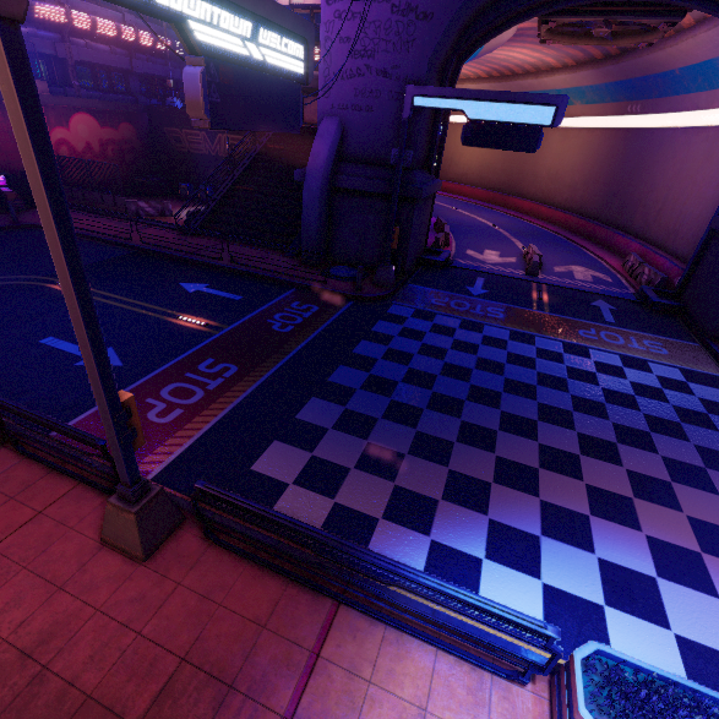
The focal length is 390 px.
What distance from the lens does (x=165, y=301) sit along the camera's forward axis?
14.1 metres

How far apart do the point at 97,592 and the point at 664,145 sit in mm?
34450

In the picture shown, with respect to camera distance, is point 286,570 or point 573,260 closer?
point 286,570

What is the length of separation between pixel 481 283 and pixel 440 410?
37.5 ft

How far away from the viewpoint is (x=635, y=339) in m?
15.2

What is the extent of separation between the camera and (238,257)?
1777 cm

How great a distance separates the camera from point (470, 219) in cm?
3514

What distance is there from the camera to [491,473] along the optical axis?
8.28m

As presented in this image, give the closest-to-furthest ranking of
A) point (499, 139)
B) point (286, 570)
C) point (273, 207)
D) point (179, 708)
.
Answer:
1. point (179, 708)
2. point (286, 570)
3. point (499, 139)
4. point (273, 207)

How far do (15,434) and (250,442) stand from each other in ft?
15.0

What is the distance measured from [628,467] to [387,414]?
217 inches

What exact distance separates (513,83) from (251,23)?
4112 centimetres

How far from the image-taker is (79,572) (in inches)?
216

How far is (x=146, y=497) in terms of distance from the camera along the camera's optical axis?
18.8 ft

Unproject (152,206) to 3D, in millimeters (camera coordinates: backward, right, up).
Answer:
(-24128, -12828, 9471)

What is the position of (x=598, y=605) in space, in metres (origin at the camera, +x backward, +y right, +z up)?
(-6.06, 3.67, -3.79)

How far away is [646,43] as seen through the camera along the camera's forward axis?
65.4ft

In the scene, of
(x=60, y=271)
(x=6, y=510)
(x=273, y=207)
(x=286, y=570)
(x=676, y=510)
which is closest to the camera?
(x=60, y=271)

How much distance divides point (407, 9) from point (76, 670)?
20.1 metres

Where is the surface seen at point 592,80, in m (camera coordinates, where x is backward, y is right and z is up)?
(-29.61, 17.22, 20.70)

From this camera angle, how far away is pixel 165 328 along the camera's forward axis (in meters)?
12.4

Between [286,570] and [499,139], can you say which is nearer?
[286,570]

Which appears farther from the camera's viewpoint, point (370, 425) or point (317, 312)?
point (317, 312)
